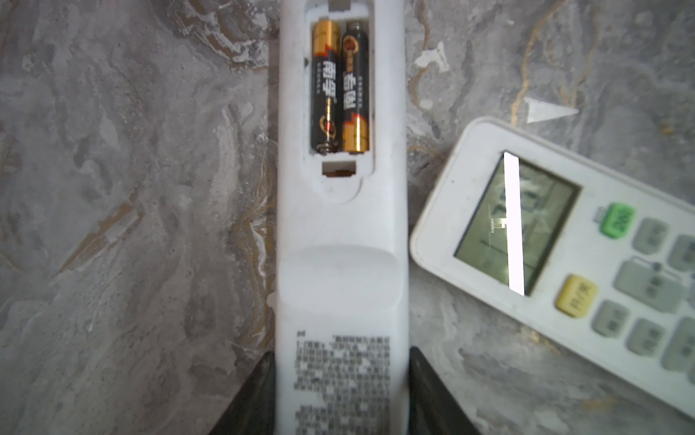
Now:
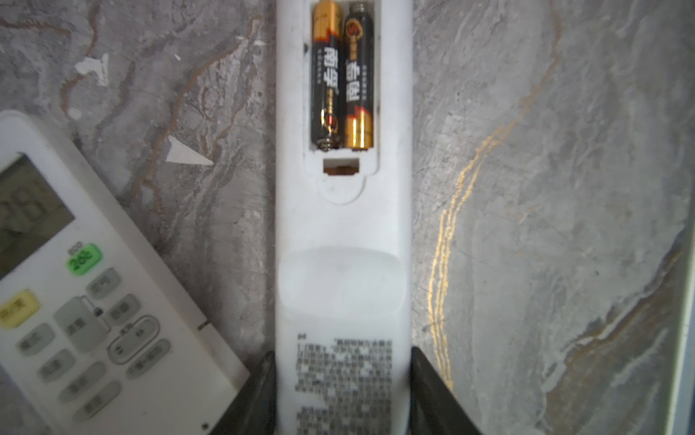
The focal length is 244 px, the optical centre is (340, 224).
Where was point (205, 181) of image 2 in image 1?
[576, 130]
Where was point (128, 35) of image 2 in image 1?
[457, 18]
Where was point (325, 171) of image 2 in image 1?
moved
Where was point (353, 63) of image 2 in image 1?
moved
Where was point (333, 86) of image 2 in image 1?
moved
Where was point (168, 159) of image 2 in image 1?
[530, 119]
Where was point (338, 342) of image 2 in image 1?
moved
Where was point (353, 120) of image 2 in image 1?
moved
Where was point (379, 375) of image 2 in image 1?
moved
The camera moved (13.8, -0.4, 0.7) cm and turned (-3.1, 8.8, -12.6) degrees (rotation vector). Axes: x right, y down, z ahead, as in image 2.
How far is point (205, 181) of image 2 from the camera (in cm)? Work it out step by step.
Match in image 1: (576, 130)
Lens distortion: small
Without the rotation = (576, 130) rotated by (3.1, -8.8, 12.6) degrees = (529, 172)
Shift in x = 529 - 205 = 324 px
Pixels from centre = 529 - 340 = 189 px
Depth = (focal length * move right - pixels from centre * move ahead) / shift = (244 * 13.8 - 189 * 0.7) / 324 = (3367.2 - 132.3) / 324 = 3234.9 / 324 = 10.0 cm
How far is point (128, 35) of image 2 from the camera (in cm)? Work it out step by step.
Match in image 1: (457, 18)
Lens distortion: small, but non-square pixels can throw off triangulation
Depth by eye ≈ 10.0 cm
